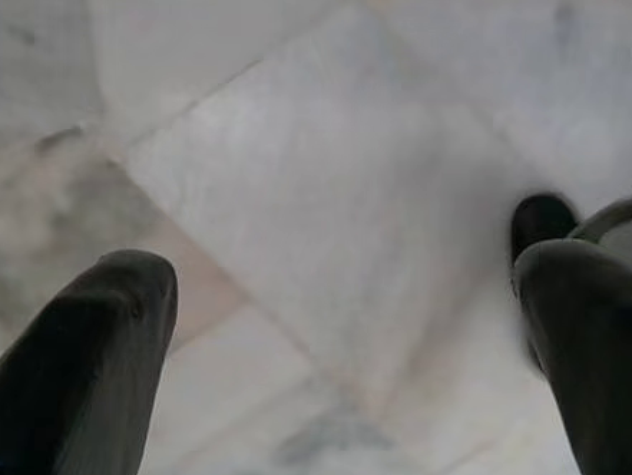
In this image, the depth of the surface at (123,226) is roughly 68.7 centimeters.
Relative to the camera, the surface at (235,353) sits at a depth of 68.3 centimeters.
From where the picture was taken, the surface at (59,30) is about 66.5 centimeters away.
